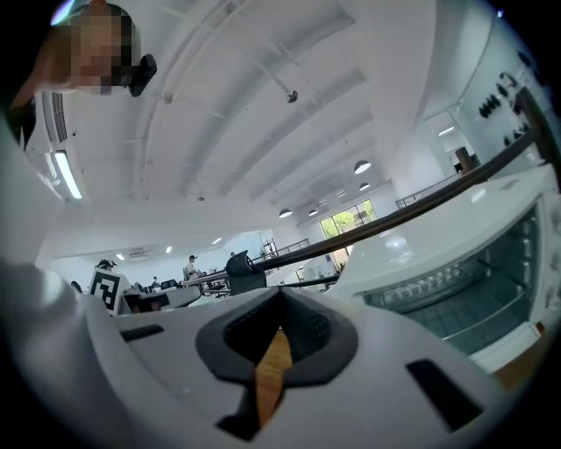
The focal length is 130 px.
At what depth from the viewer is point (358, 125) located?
3.199m

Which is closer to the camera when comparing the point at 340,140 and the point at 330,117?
the point at 330,117

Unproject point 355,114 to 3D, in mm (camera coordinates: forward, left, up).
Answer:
(2866, -2152, 3068)

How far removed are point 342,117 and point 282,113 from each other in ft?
5.805

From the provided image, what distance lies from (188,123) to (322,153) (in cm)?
394.7

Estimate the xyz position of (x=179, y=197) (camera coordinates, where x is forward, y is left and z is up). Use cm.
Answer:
(370.8, 330.8, 78.9)

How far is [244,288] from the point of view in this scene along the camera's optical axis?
0.878m

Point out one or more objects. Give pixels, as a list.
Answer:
- dark railing (421, 205)
- white toaster oven (456, 253)

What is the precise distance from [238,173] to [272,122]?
6.261 feet

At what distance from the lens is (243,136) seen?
2.821 meters

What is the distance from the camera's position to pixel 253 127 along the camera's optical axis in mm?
2680

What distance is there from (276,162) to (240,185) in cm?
151.3

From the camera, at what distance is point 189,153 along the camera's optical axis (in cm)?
250.0

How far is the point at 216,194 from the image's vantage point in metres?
4.504

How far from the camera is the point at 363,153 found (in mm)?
4438

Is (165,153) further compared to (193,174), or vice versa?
(193,174)

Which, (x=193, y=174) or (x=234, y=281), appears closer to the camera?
(x=234, y=281)

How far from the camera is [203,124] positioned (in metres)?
2.037
